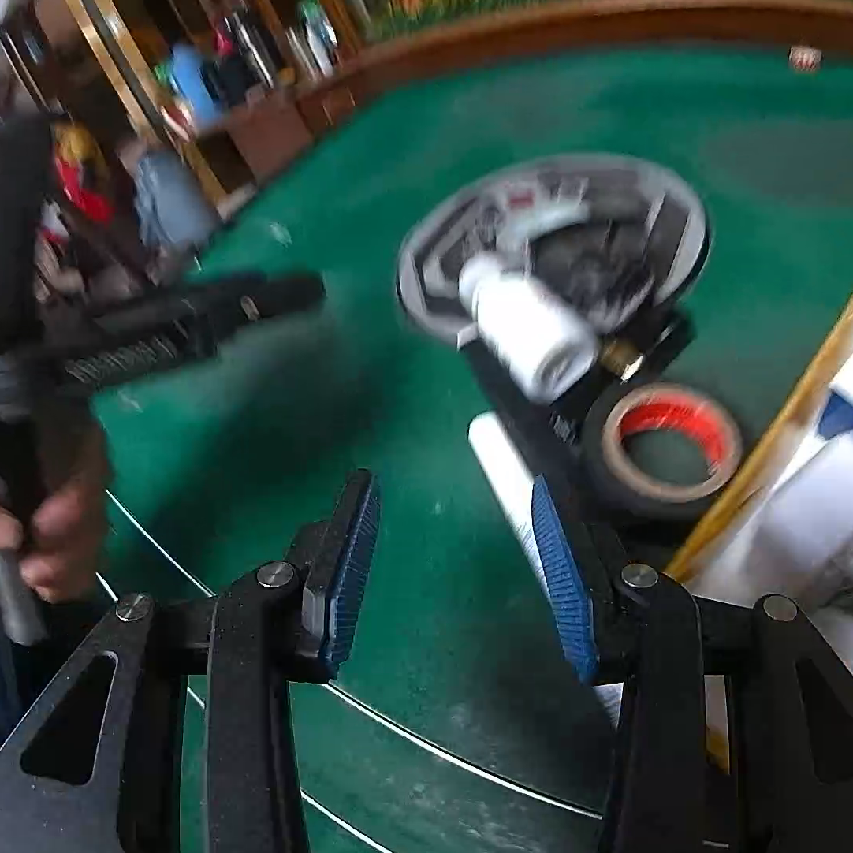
**Would you mind estimating how wide the white bottle @ x=527, y=325 is? [mm] A rough figure will do. Say it as you would aloud.**
Thirty-six millimetres.

